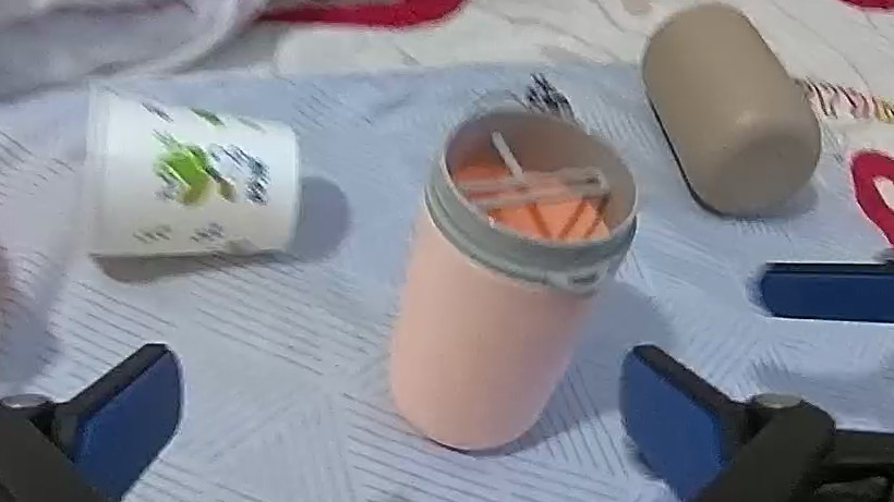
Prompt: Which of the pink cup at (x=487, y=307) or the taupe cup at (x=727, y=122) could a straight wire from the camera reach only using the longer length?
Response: the taupe cup

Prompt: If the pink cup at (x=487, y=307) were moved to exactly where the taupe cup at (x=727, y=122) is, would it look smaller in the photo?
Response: yes

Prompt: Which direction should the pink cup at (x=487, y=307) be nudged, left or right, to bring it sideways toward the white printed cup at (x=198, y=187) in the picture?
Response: left

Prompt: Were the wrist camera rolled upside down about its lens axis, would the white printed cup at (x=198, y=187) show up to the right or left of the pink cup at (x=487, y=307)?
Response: right

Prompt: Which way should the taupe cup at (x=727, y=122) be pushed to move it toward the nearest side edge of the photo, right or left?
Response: right

